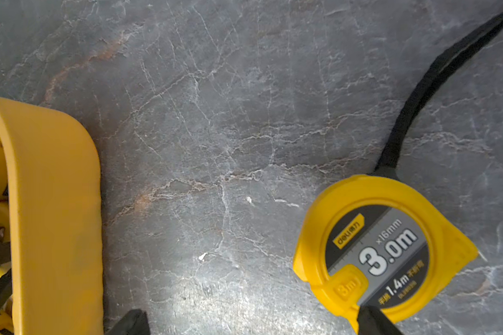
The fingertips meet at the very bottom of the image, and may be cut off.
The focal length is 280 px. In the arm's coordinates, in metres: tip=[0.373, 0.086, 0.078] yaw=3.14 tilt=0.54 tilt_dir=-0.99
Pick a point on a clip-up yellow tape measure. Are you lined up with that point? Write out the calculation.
Clip-up yellow tape measure: pixel (382, 251)
Going straight down, the gripper lands at: (290, 264)
Gap right in the picture ~ 0.045 m
Gap up in the picture ~ 0.020 m
Picture right, in the arm's axes = (cos(yaw), sin(yaw)) = (cos(3.14), sin(3.14)) = (-1.000, 0.002)
Picture up, in the arm's axes = (-sin(yaw), cos(yaw)) = (-0.002, -1.000)
Move = gap right * picture right + gap up * picture up = 0.045 * (-1.000, 0.002) + 0.020 * (-0.002, -1.000) = (-0.045, -0.020) m
New position = tip + move = (0.373, 0.086) + (-0.045, -0.020) = (0.328, 0.066) m
Distance to move = sqrt((-0.045)**2 + (-0.020)**2) = 0.049 m
Lined up (within 0.02 m)? 0.049 >= 0.02, so no
